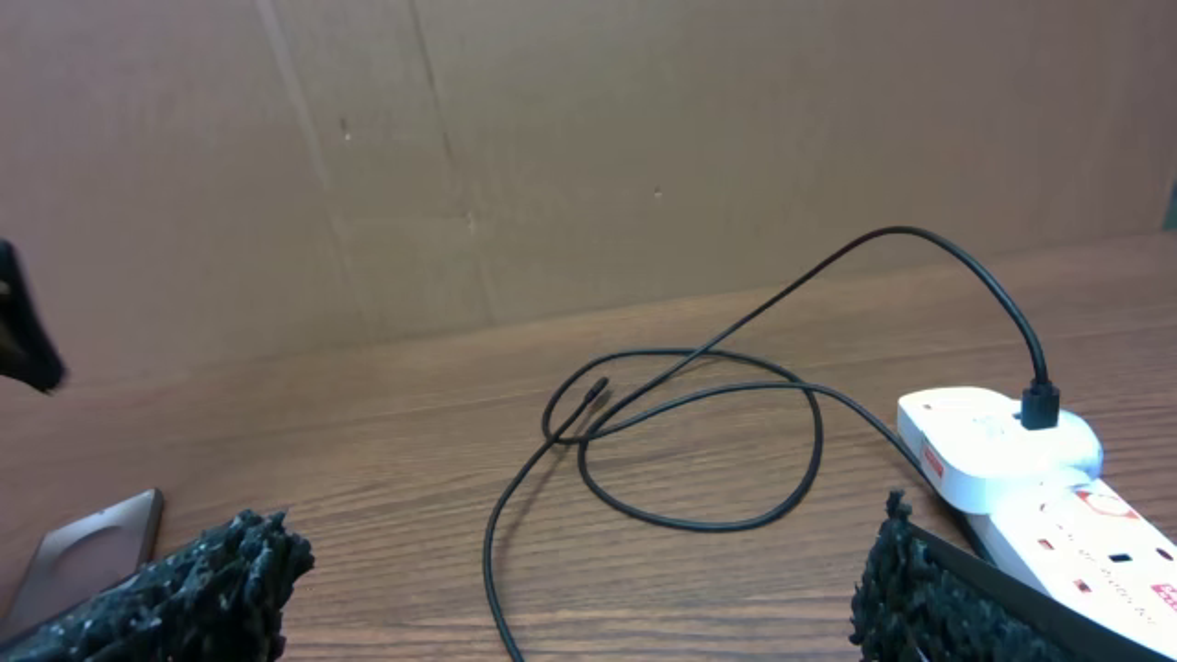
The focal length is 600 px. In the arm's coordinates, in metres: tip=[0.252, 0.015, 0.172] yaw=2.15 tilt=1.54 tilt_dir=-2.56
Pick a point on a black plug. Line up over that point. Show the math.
Black plug: pixel (1039, 396)
Going straight down, the gripper lands: below the image
Gap right in the image ≈ 0.197 m
Gap up in the image ≈ 0.168 m
Image right, in the arm's axes = (cos(yaw), sin(yaw)) = (cos(2.15), sin(2.15)) = (-0.547, 0.837)
Image up, in the arm's axes = (-sin(yaw), cos(yaw)) = (-0.837, -0.547)
Move = gap right · image right + gap up · image up = 0.197 · (-0.547, 0.837) + 0.168 · (-0.837, -0.547) = (-0.248, 0.073) m
Goal = tip + move = (0.252, 0.015) + (-0.248, 0.073) = (0.004, 0.088) m
Distance to move = √((-0.248)² + 0.073²) = 0.259 m
Lined up before moving (within 0.02 m)? 0.259 ≥ 0.02, so no
